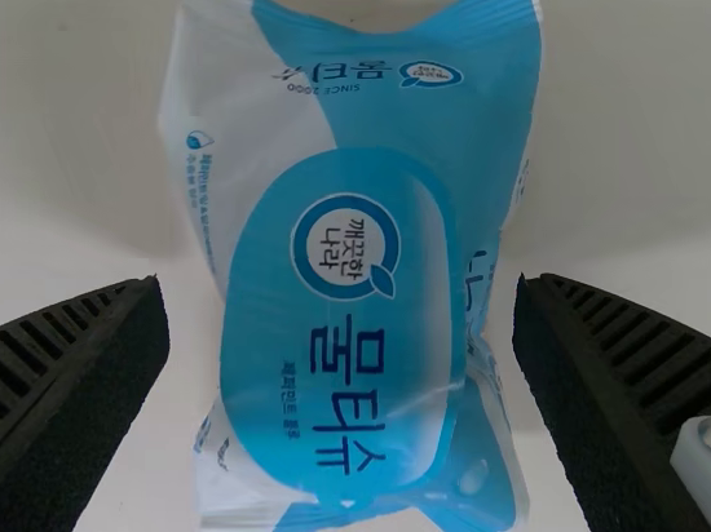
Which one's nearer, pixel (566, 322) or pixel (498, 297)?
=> pixel (566, 322)
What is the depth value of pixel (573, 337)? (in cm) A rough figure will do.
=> 9cm
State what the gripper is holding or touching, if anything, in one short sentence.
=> The gripper isn't holding or touching anything; its fingers are open on either side of the package.
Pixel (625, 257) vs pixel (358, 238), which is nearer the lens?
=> pixel (358, 238)
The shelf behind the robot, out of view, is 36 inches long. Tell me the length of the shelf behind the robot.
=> 36 inches
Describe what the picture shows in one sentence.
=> A blue and white plastic package with Korean writing lies on a pale surface between two black, ridged gripper fingers.
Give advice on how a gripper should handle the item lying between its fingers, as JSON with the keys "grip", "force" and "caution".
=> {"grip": "close both fingers evenly on the sides near the middle", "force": "gentle to moderate", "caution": "the soft plastic wrapper can deform, slip or tear if squeezed too hard"}
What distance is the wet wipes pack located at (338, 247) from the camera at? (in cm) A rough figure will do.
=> 10cm
